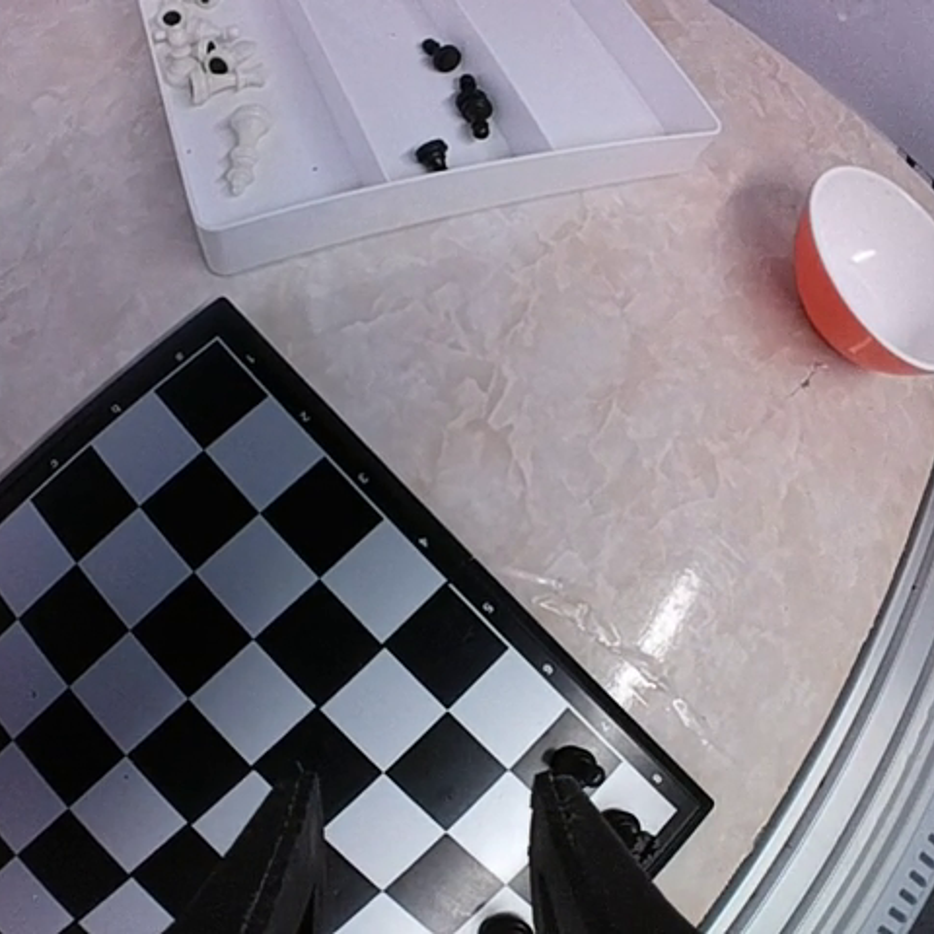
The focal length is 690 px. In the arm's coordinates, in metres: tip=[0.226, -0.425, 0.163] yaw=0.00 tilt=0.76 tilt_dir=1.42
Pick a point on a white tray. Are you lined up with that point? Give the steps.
White tray: at (598, 107)
Where the gripper would land, going straight down: (368, 730)
Error right in the image ≈ 0.125 m
Error up in the image ≈ 0.309 m
Image right, in the arm's axes = (cos(yaw), sin(yaw)) = (cos(0.00), sin(0.00)) = (1.000, 0.000)
Image up, in the arm's axes = (-sin(yaw), cos(yaw)) = (0.000, 1.000)
Move = error right × image right + error up × image up = 0.125 × (1.000, 0.000) + 0.309 × (0.000, 1.000) = (0.125, 0.309) m
New position = tip + move = (0.226, -0.425) + (0.125, 0.309) = (0.351, -0.116) m
Distance to move = √(0.125² + 0.309²) = 0.333 m
Lined up (within 0.02 m)? 0.333 ≥ 0.02, so no
